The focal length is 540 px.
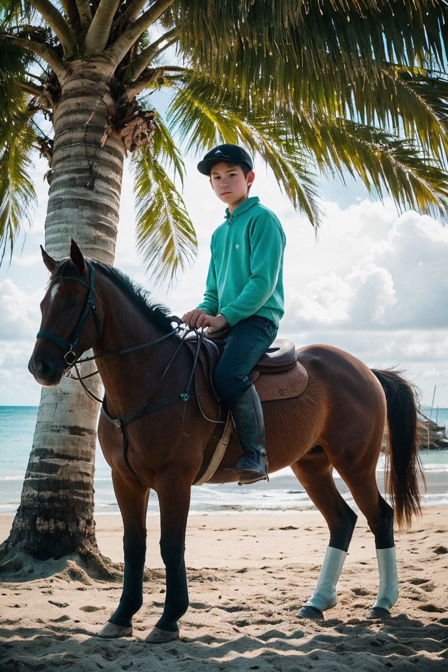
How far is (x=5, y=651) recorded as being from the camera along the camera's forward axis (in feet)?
9.35

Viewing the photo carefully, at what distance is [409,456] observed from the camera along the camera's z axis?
4473mm

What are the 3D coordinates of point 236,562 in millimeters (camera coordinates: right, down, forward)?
(133, 2507, 5973)

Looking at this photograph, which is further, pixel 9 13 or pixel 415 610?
pixel 9 13

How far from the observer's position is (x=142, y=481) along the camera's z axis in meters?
3.20

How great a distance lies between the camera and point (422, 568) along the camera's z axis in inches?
204

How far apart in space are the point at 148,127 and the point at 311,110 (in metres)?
1.76

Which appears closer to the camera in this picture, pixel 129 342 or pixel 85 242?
pixel 129 342

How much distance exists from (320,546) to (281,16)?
593cm

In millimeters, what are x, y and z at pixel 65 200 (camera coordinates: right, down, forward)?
(-1549, -1327, 5270)

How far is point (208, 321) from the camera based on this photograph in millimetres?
3475

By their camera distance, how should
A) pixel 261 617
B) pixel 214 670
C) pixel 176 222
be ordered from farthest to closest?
pixel 176 222 → pixel 261 617 → pixel 214 670

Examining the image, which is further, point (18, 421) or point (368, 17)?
point (18, 421)

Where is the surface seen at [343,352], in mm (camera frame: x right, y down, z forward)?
(963, 132, 4344)

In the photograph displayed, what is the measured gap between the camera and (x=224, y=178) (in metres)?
3.82

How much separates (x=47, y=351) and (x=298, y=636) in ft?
7.73

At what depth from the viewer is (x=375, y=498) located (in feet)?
13.4

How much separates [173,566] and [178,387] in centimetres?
104

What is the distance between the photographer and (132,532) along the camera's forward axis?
11.0 ft

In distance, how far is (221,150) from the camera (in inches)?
149

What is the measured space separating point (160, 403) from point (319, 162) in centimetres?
453

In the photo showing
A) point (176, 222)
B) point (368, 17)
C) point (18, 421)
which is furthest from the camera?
point (18, 421)

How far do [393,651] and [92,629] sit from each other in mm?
1829
